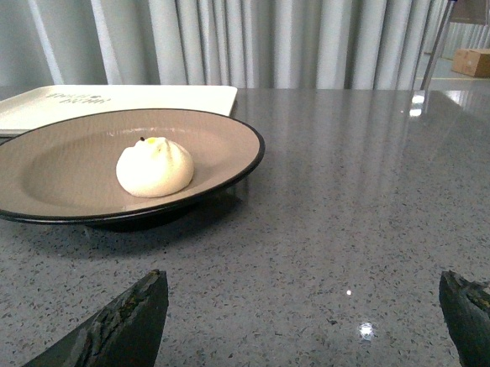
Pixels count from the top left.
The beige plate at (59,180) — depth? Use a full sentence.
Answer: The image puts the beige plate at (59,180) at a depth of 28.2 centimeters.
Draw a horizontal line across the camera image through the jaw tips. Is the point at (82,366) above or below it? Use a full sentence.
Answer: In the camera image, the point at (82,366) is below the jaw tips.
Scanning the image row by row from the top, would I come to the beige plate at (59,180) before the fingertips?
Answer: Yes.
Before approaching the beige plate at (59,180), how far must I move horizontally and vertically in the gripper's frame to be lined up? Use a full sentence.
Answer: Aligning the claw with the beige plate at (59,180) in the end effector's frame takes 18.7 centimeters to the left and 5.3 centimeters down.
